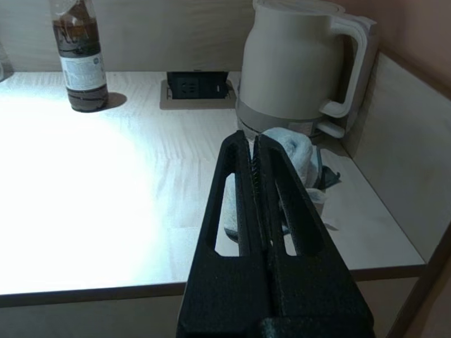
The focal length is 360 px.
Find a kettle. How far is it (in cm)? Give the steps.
Pixel: (294, 76)
Edges: (243, 61), (367, 79)
Size in pixels = sqrt((367 - 243)^2 + (79 - 61)^2) = 125 px
True size: about 16.9 cm
Distance = focal length * true size / size in pixels = 360 * 16.9 / 125 = 48.7 cm
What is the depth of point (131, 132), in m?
0.54
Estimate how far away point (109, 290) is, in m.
0.32
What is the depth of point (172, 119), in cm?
58.3
